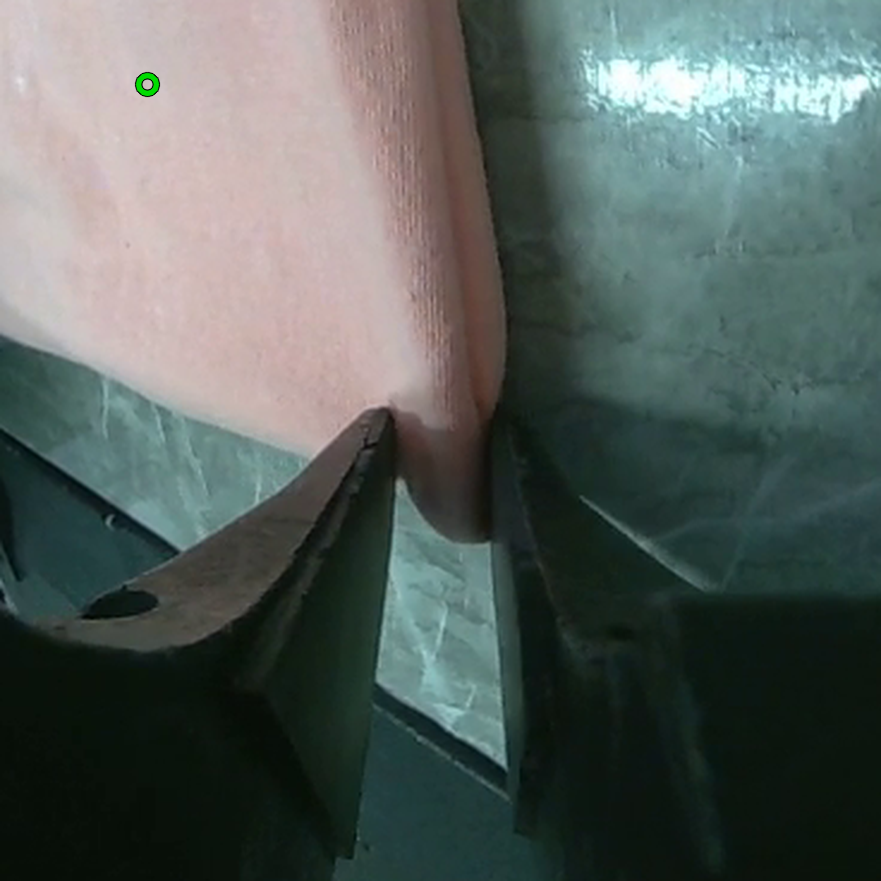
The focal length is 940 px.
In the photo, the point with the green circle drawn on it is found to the left of the gripper.
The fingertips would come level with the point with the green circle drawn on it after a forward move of 2.1 inches.
